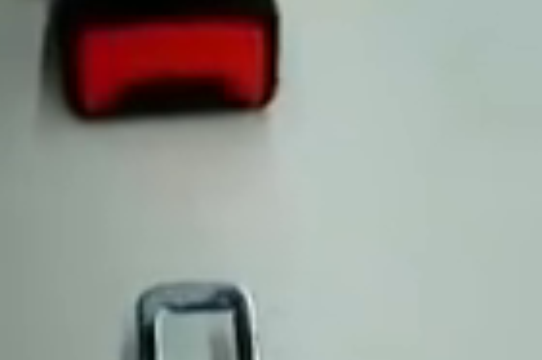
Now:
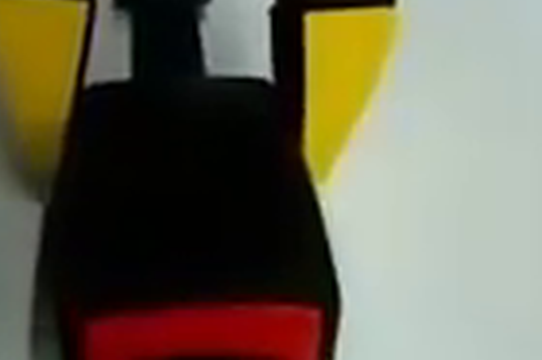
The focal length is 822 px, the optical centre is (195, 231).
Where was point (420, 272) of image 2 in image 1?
[361, 38]
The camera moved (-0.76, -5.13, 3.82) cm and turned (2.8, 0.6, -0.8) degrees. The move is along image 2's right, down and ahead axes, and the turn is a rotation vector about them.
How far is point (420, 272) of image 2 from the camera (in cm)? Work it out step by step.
In image 1: (361, 38)
Lens distortion: too large to triangulate
Depth ≈ 18.4 cm
